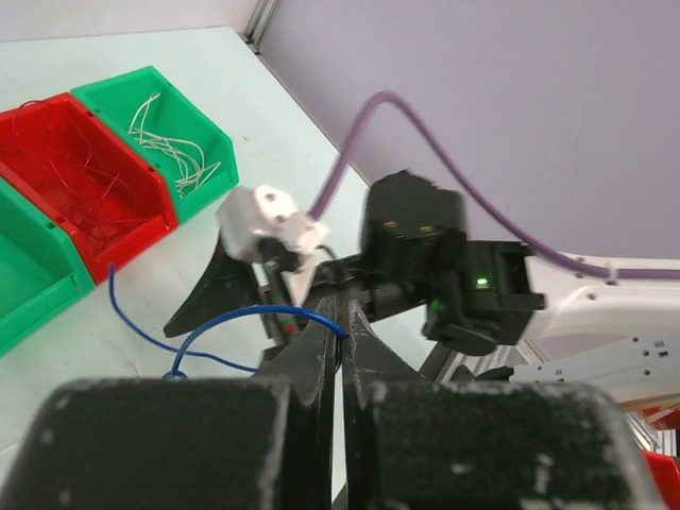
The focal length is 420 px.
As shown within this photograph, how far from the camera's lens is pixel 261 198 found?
0.239 meters

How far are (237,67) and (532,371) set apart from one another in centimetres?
69.5

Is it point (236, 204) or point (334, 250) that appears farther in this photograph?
point (334, 250)

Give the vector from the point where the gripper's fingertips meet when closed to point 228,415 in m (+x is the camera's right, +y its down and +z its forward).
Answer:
(-0.007, -0.005, -0.116)

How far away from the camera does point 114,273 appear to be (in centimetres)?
43.7

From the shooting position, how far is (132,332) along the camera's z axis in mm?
445

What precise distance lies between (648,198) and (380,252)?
1.842 ft

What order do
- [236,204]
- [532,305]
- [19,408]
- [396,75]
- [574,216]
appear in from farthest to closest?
1. [396,75]
2. [574,216]
3. [19,408]
4. [532,305]
5. [236,204]

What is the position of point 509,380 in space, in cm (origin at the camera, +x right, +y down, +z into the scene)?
(21.7, 16.0, 54.0)

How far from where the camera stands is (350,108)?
826 millimetres

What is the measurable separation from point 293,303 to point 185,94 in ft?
1.738

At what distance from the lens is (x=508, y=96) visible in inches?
26.24

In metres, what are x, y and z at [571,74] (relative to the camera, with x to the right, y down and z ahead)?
(0.335, -0.271, 0.606)

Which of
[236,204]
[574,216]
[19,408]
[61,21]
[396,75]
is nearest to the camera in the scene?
[236,204]

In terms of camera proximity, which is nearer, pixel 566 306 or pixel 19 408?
pixel 566 306

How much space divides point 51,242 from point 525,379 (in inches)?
21.48

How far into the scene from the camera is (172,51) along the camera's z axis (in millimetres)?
682

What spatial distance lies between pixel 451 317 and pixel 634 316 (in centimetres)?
13.9

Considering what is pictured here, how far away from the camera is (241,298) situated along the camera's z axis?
1.160 feet

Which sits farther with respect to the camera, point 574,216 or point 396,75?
point 396,75

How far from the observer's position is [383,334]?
2.097 ft

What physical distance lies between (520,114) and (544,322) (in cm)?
47.9

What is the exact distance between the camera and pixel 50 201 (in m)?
0.457

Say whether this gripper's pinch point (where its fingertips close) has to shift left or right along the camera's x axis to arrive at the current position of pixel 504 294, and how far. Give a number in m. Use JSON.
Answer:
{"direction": "right", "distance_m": 0.119}

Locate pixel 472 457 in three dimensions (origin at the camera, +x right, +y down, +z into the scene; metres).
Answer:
(0.010, 0.015, 0.031)

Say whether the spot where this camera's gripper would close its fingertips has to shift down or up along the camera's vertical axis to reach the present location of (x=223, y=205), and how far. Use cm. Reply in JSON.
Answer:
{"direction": "up", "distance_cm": 5.0}

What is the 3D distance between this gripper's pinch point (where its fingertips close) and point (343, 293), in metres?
0.155
